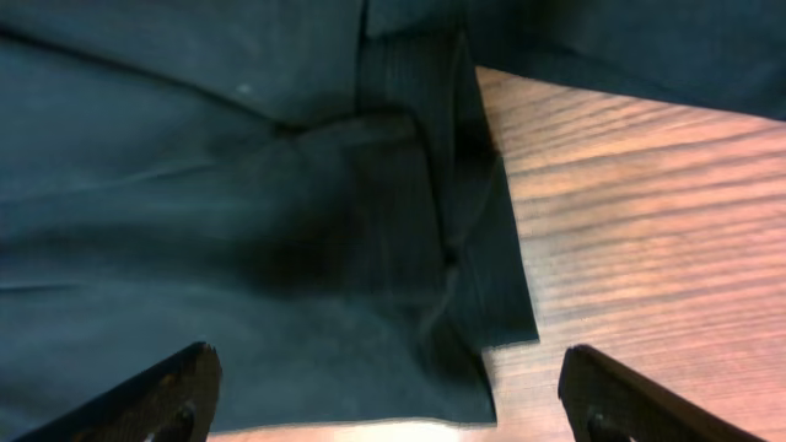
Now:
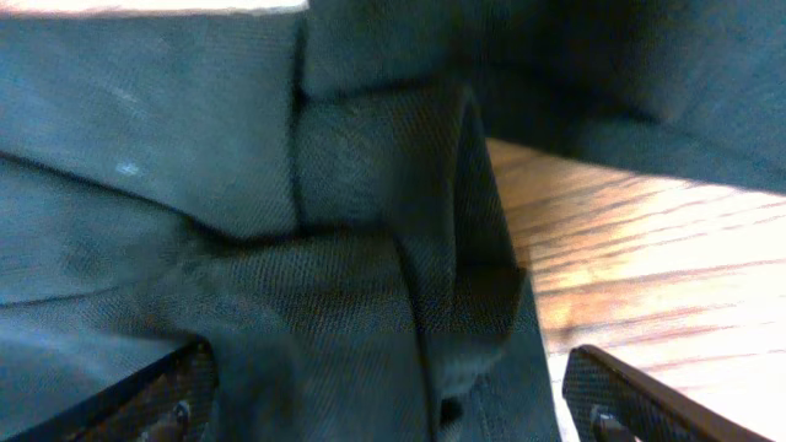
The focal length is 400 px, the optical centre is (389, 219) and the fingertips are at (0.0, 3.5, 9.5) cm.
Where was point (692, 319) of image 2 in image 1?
[610, 191]
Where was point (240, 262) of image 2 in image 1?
[317, 131]
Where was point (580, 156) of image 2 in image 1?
[533, 76]
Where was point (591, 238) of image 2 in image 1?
[544, 134]
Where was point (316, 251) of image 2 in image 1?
[366, 119]
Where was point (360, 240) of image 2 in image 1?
[394, 114]
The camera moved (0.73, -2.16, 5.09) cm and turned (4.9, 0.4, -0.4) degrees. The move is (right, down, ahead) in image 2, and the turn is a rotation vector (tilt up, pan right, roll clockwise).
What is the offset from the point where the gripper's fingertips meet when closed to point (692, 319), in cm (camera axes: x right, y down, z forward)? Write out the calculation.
In image 1: (610, 191)
Lens distortion: small
Without the rotation = (610, 191) rotated by (-4.9, -0.4, 0.4) degrees = (606, 227)
Disparity in y = 227 - 319 = -92 px
Pixels from centre = 227 - 219 = 8 px
Depth = (focal length * move down - pixels from centre * move ahead) / disparity = (400 * (-2.16) - 8 * 5.09) / (-92) = (-864 - 40.72) / (-92) = -904.72 / (-92) = 9.8 cm
Right of the camera = (x - centre x) * depth / focal length = (692 - 389) * 9.8 / 400 = 7.4 cm
Down from the camera = (y - centre y) * depth / focal length = (319 - 219) * 9.8 / 400 = 2.5 cm
From the fingertips = (right, down, depth) - fingertips = (7.4, 2.5, 9.8) - (0.0, 3.5, 9.5) = (7.4, -1.0, 0.3) cm
Is that point where the fingertips would close? no
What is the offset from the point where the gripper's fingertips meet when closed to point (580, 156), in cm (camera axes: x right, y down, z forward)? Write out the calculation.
In image 1: (533, 76)
Lens distortion: small
Without the rotation = (533, 76) rotated by (-4.9, -0.4, 0.4) degrees = (527, 115)
Disparity in x = 527 - 580 = -53 px
Pixels from centre = 527 - 389 = 138 px
Depth = (focal length * move right - pixels from centre * move ahead) / disparity = (400 * 0.73 - 138 * 5.09) / (-53) = (292 - 702.42) / (-53) = -410.42 / (-53) = 7.7 cm
Right of the camera = (x - centre x) * depth / focal length = (580 - 389) * 7.7 / 400 = 3.7 cm
Down from the camera = (y - centre y) * depth / focal length = (156 - 219) * 7.7 / 400 = -1.2 cm
From the fingertips = (right, down, depth) - fingertips = (3.7, -1.2, 7.7) - (0.0, 3.5, 9.5) = (3.7, -4.7, -1.8) cm
Is that point where the fingertips would close? no
